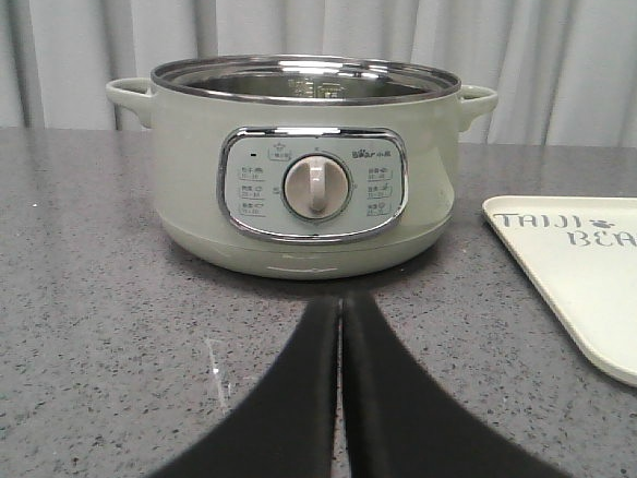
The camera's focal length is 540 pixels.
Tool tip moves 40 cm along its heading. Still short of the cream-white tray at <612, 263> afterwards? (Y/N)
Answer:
N.
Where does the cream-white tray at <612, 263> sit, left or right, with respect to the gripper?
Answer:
Right.
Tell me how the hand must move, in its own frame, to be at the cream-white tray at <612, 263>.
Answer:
Right by 21.8 cm / down by 13.3 cm / forward by 26.5 cm.
